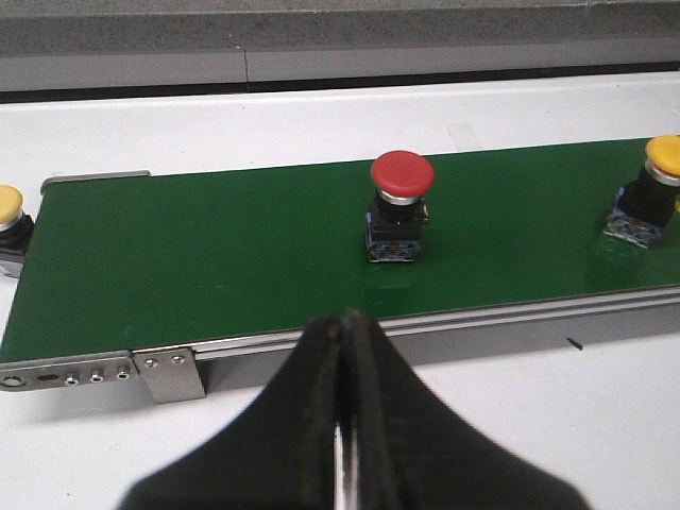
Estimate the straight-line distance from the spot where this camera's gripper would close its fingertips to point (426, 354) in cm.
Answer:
29.2

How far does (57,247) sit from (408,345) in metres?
0.258

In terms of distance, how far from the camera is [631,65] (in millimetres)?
676

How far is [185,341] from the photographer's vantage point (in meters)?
0.315

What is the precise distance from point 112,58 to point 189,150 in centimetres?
13.0

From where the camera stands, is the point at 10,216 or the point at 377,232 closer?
the point at 377,232

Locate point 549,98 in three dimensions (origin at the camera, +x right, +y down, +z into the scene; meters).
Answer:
(0.244, -0.158, 0.616)

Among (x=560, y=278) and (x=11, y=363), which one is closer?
(x=11, y=363)

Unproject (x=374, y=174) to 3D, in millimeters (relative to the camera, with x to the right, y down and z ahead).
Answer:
(21, -36, 325)

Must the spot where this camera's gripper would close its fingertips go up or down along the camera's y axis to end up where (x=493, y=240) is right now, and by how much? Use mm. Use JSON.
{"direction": "up", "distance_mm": 28}

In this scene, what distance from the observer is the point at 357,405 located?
86 mm

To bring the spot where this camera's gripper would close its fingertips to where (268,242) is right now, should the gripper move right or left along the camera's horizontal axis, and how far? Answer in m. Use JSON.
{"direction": "left", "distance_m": 0.051}

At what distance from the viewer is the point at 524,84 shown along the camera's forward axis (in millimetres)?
633

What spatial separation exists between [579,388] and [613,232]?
11.6cm

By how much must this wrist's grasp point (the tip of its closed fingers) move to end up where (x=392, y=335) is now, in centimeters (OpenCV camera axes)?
(3.4, 3.3, 22.6)

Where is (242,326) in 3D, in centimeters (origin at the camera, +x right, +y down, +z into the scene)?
(-6.0, 5.8, 32.3)

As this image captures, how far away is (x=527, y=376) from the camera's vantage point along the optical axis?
38.7 cm

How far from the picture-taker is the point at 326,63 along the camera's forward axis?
589mm

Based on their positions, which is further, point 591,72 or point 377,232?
point 591,72

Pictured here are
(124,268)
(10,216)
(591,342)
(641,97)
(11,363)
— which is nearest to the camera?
(11,363)

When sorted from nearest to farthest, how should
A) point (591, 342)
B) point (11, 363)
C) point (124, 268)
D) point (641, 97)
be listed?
1. point (11, 363)
2. point (124, 268)
3. point (591, 342)
4. point (641, 97)

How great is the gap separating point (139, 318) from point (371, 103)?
0.372 m

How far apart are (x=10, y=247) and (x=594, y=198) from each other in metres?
0.443

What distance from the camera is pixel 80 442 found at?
34.3cm

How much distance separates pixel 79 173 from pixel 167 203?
0.552 feet

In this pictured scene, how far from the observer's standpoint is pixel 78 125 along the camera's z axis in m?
0.541

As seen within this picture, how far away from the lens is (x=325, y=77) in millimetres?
605
